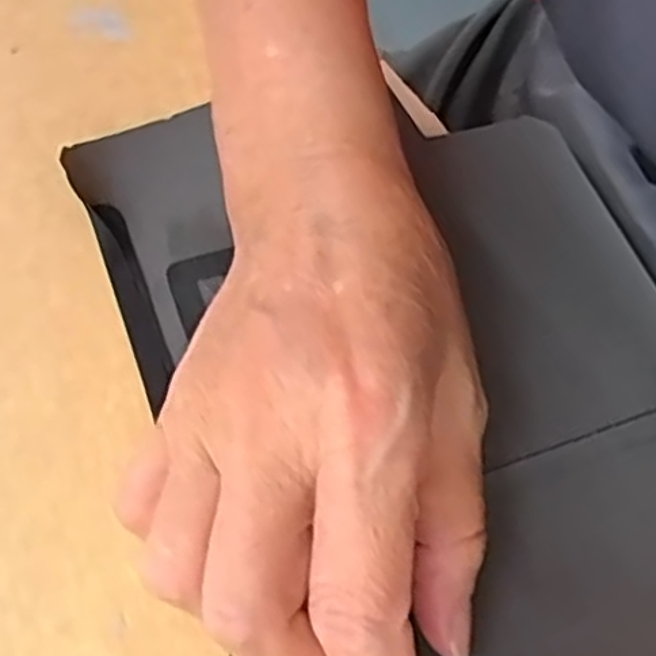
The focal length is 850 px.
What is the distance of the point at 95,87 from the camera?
0.289 m

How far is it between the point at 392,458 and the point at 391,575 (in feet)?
0.078

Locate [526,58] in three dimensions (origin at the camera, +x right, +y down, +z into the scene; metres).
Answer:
(0.093, -0.128, 0.409)

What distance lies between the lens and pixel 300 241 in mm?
222

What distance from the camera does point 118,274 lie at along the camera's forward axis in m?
0.262

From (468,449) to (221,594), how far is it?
0.072m

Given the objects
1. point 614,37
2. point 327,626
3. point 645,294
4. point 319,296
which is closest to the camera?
point 327,626

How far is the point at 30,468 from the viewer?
236 millimetres

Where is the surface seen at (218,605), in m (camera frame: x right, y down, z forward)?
(-0.024, 0.059, 0.187)

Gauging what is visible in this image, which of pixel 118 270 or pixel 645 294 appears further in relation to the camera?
pixel 645 294

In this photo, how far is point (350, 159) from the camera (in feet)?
0.767

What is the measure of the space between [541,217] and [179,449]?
0.161 metres

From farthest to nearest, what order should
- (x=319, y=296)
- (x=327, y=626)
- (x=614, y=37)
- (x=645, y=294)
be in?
(x=645, y=294), (x=614, y=37), (x=319, y=296), (x=327, y=626)

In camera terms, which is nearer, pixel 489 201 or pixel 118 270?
pixel 118 270

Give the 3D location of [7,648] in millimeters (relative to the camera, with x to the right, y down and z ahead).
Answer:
(-83, 82, 218)

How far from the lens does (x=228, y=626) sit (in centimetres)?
18.5

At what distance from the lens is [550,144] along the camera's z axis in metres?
0.311

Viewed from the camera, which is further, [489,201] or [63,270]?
[489,201]

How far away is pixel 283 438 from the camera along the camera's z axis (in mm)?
193

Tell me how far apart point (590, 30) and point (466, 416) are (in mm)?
116

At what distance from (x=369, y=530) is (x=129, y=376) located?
9.8 centimetres

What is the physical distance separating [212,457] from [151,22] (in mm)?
183

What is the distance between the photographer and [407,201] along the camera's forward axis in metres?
0.231
